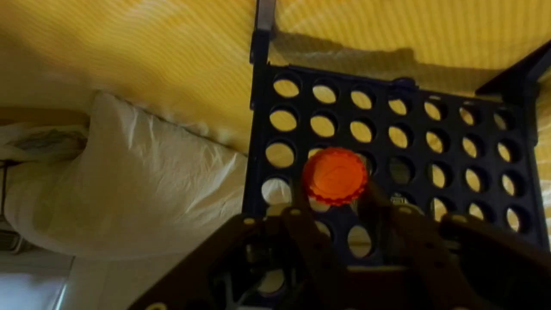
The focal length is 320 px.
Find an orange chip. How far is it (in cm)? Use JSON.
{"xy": [336, 174], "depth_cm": 15.1}
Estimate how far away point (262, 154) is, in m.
0.247
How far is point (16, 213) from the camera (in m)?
0.597
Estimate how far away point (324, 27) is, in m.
0.272
